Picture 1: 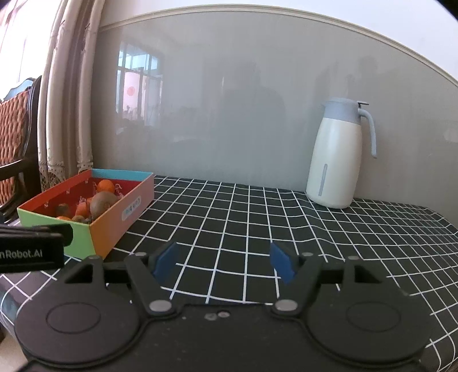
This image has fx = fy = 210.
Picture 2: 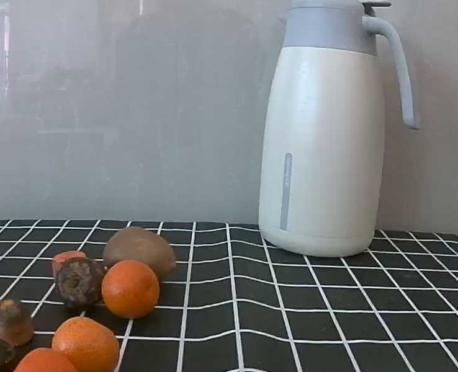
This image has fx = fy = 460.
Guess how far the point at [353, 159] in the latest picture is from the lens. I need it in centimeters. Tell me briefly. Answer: Close to 44.1 cm.
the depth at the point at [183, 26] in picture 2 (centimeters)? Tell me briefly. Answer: 54.4 cm.
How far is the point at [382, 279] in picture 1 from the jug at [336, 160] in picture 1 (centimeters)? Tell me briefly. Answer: roughly 43.3 cm
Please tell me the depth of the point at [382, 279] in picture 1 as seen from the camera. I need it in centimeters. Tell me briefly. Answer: Roughly 6.3 cm from the viewpoint.
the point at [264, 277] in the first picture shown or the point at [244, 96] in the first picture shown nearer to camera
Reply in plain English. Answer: The point at [264, 277] in the first picture shown, by the look of it.
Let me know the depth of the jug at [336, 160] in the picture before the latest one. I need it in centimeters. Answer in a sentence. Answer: The depth is 43.5 cm.
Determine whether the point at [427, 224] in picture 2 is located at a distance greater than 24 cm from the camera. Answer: Yes.
